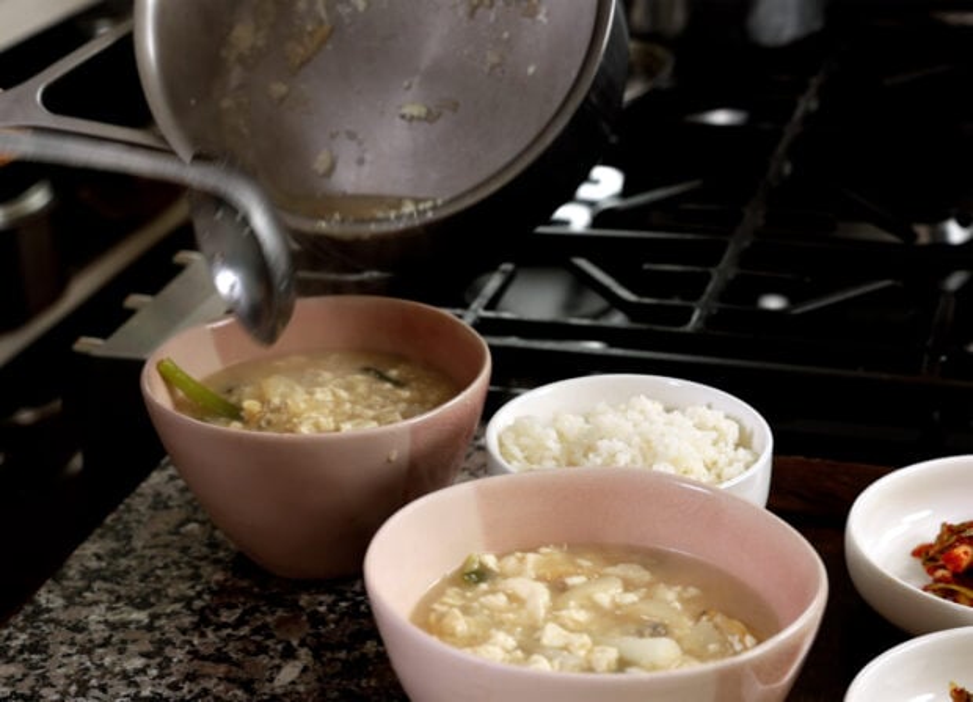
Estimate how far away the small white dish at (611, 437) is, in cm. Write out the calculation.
Endpoints: (489, 419), (773, 455)
Physical size ≈ 13.9 cm
Size in pixels = √((773 - 489)² + (455 - 419)²) = 286 px
Focal length ≈ 2500 px
Depth = focal length × physical size / size in pixels = 2500 × 13.9 / 286 = 121.5 cm
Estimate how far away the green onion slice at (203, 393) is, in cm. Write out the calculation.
Endpoints: (156, 364), (238, 420)
Physical size ≈ 4.7 cm
Size in pixels = √((238 - 156)² + (420 - 364)²) = 99 px
Depth = focal length × physical size / size in pixels = 2500 × 4.7 / 99 = 118.7 cm
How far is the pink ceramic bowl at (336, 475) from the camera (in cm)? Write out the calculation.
Endpoints: (140, 389), (488, 389)
Physical size ≈ 15.8 cm
Size in pixels = 488 - 140 = 348 px
Depth = focal length × physical size / size in pixels = 2500 × 15.8 / 348 = 113.5 cm
